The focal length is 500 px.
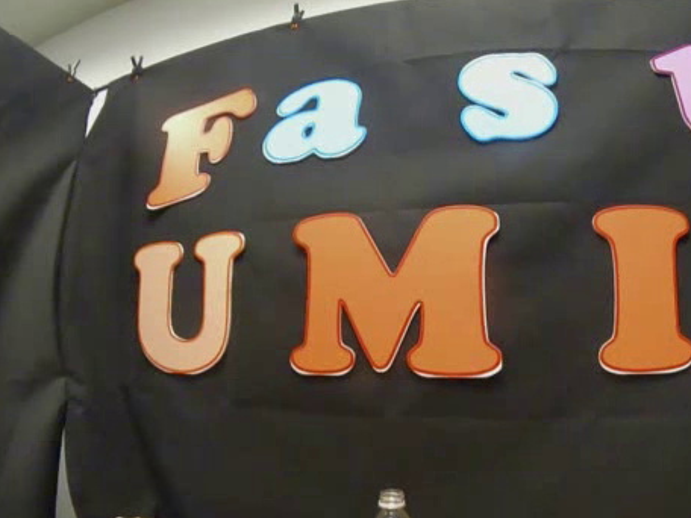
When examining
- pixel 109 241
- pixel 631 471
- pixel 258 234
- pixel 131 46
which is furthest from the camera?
pixel 131 46

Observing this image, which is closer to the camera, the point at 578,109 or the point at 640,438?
the point at 640,438

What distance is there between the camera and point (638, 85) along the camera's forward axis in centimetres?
70.8

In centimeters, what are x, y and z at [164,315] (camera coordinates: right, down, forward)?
(-37.0, 11.8, 92.9)

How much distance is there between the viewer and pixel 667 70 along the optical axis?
2.290 feet

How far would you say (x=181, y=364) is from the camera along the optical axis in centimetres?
89.1

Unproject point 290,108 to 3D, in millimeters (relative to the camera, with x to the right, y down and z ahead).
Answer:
(-120, -350, 944)

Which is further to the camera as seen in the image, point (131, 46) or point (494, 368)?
point (131, 46)

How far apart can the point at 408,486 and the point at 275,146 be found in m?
0.746

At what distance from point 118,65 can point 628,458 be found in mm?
1734

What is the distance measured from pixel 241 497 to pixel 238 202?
0.646 metres

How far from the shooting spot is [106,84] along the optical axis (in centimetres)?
130.3

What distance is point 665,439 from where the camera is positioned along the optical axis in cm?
56.6

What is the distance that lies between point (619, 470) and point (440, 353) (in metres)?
0.356

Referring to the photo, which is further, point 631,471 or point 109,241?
point 109,241

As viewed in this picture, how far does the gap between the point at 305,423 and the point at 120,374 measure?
1.545ft

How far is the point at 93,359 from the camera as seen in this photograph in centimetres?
97.1

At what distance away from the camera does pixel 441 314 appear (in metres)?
0.729

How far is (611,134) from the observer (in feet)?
2.305

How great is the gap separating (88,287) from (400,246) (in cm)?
73.3

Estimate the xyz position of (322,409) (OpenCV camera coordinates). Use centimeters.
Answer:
(-4.5, 28.6, 78.3)

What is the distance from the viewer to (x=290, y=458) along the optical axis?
79.5 centimetres

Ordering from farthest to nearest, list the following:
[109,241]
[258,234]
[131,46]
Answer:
1. [131,46]
2. [109,241]
3. [258,234]
